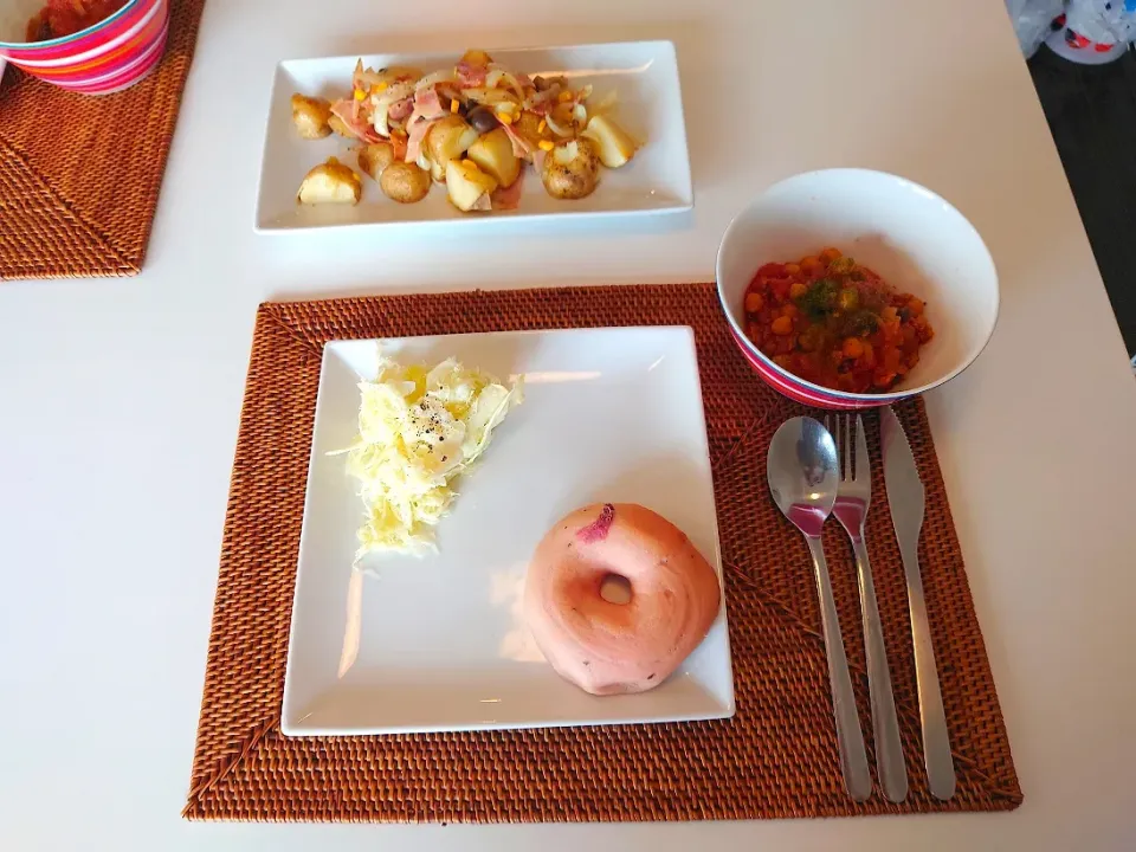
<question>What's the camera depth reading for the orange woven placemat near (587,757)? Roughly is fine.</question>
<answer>Somewhere near 49 cm.</answer>
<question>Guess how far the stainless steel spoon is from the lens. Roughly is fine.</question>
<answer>Looks like 53 cm.</answer>
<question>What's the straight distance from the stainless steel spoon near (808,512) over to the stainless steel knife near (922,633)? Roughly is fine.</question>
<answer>It comes to 9 cm.</answer>
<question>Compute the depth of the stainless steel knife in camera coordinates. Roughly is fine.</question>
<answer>I'd estimate 50 cm.</answer>
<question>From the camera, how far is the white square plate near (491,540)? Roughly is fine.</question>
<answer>Approximately 53 cm.</answer>
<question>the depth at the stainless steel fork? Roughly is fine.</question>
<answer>It's roughly 50 cm from the lens.</answer>
